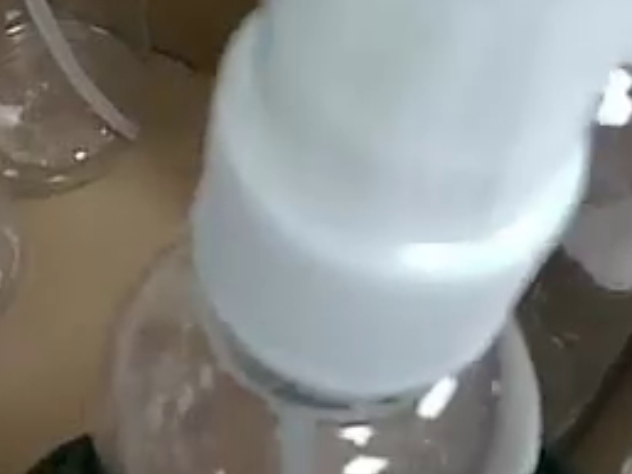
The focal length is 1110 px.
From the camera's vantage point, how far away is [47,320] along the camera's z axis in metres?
0.202

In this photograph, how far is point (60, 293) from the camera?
20.5 cm

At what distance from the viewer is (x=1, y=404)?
192mm

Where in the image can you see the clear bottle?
[316,460]

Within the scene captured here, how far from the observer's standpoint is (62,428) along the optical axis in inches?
7.48

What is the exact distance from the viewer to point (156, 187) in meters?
0.219

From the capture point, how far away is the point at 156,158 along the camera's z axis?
0.729 ft

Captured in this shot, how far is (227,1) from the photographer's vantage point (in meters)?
0.214

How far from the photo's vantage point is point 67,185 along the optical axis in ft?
0.709
